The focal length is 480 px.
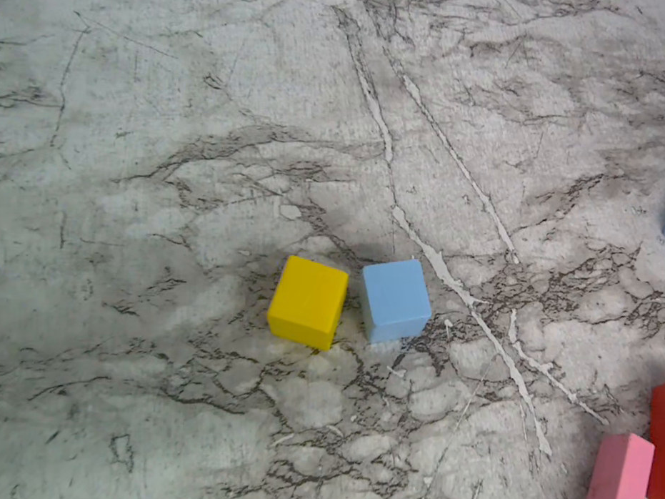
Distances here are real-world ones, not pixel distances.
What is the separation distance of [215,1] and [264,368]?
0.221 m

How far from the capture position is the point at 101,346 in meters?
0.243

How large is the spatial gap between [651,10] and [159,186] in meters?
0.404

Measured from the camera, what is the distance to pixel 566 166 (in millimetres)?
298

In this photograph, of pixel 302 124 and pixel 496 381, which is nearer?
pixel 496 381

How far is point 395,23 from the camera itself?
1.100ft

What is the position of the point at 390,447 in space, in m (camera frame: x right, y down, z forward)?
(0.029, 0.089, 0.228)

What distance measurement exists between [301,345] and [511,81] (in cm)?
22.3

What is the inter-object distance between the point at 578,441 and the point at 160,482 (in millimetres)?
199

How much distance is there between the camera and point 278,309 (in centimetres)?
22.4

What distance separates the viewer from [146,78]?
0.992ft

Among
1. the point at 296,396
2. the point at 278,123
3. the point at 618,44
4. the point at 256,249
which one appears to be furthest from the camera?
the point at 618,44

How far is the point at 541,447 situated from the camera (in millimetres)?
229

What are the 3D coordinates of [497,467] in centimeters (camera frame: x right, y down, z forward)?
(8.2, 10.2, 22.5)

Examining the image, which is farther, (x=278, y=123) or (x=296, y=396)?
(x=278, y=123)

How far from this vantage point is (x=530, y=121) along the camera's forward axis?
1.019 feet

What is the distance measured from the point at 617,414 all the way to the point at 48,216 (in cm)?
30.5

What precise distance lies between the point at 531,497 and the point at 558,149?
0.206m

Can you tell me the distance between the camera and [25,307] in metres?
0.249

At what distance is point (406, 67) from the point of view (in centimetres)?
32.1

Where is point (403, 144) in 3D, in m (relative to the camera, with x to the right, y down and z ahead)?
(0.046, -0.060, 0.296)

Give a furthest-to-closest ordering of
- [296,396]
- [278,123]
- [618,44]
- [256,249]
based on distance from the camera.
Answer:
[618,44], [278,123], [256,249], [296,396]

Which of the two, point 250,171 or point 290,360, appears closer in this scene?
point 290,360
